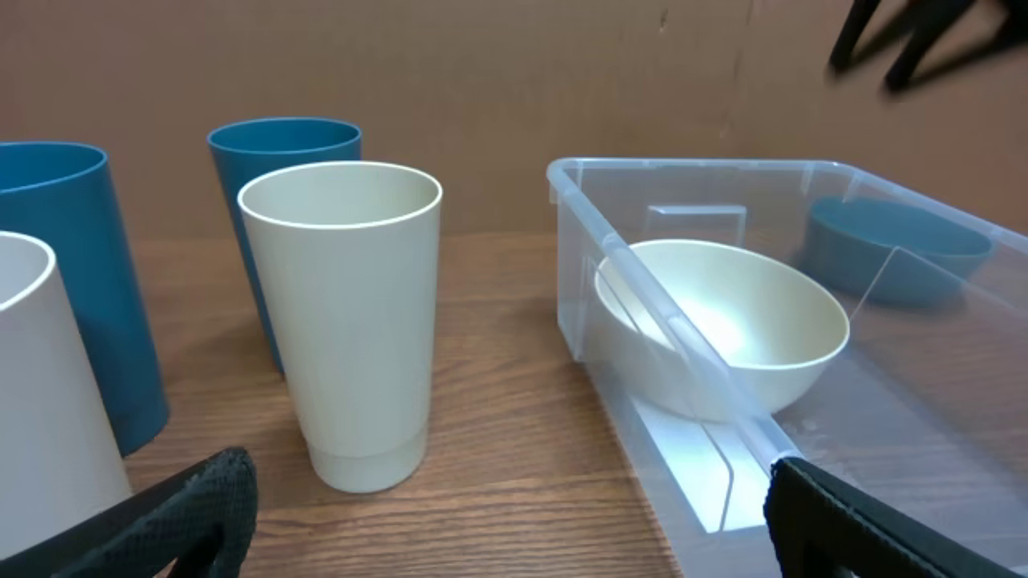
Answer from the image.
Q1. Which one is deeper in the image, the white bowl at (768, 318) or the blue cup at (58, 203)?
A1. white bowl

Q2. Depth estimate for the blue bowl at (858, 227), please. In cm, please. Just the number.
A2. 43.4

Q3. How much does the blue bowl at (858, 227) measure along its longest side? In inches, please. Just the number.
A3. 5.4

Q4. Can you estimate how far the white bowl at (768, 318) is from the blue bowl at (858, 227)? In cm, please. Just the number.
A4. 12.3

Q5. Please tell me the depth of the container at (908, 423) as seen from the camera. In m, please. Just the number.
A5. 0.365

